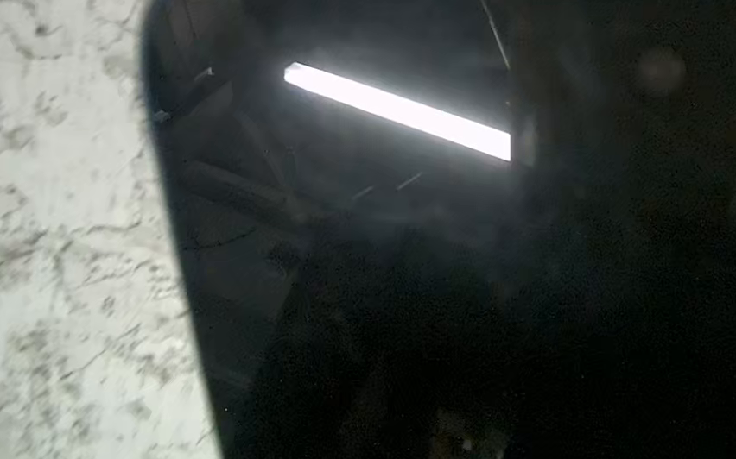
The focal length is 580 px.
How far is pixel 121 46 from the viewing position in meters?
0.168

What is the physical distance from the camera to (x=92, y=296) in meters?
0.193

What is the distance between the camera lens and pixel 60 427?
210 millimetres

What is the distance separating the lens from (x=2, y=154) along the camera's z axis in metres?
0.187

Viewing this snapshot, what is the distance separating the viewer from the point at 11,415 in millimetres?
213

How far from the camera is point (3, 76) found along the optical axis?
0.589 ft

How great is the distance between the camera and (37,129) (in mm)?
182
